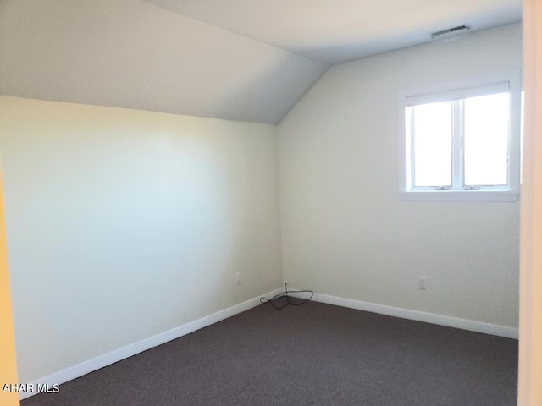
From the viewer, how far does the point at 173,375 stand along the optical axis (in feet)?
9.16

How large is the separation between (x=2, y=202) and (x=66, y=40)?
1946 mm

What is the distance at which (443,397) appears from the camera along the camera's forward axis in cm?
242

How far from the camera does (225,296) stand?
3.94 m

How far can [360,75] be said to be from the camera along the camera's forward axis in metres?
3.80

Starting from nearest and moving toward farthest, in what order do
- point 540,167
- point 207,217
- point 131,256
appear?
point 540,167, point 131,256, point 207,217

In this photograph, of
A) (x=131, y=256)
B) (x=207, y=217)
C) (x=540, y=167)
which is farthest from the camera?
(x=207, y=217)

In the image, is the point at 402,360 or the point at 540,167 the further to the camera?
the point at 402,360

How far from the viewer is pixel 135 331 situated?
318cm

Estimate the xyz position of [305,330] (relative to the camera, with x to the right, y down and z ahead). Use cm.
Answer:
(30, 112, 353)

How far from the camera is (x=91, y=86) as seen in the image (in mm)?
2721

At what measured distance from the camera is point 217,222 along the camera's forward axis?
3857 millimetres

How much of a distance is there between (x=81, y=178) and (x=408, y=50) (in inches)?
113

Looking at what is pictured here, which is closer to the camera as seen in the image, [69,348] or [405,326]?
[69,348]

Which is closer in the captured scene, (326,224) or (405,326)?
(405,326)

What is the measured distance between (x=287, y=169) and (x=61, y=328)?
264 centimetres

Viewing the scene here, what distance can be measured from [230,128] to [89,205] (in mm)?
1617

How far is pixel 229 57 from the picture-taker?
3.15 metres

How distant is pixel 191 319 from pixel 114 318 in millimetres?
750

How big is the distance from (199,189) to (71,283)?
52.9 inches

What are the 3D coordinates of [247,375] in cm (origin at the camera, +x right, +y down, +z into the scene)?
(-16, 119, 276)

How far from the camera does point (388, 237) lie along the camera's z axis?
148 inches

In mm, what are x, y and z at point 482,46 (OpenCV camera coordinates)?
(1649, -1226, 3139)
